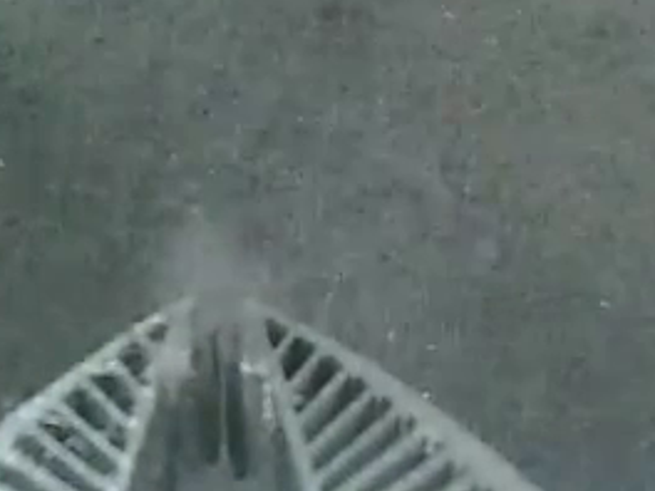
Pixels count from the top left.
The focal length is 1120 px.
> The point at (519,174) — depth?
220 mm
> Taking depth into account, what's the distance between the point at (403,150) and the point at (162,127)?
49 mm
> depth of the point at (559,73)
229 mm
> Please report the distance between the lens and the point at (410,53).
232 mm
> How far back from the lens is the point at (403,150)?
223 mm
